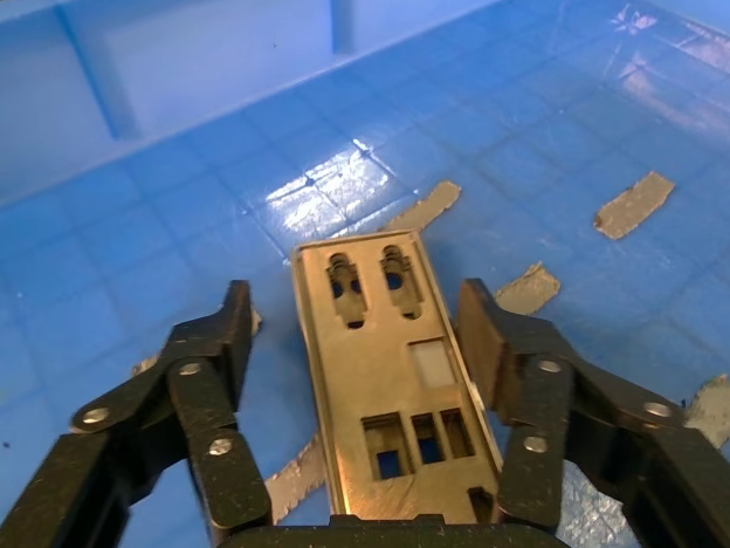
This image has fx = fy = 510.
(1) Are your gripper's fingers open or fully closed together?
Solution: Open, spread apart
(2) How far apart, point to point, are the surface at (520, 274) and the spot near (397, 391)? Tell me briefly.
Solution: Best guess: 3.3 inches.
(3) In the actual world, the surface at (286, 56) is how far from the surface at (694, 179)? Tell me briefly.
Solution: The distance is about 8.5 inches.
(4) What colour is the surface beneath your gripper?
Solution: The surface is blue.
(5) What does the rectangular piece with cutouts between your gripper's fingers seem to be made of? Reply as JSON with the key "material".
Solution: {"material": "metal"}
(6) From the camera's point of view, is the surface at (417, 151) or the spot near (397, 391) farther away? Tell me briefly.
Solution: the surface at (417, 151)
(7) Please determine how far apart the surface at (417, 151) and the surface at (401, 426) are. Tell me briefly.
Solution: ~6.1 inches
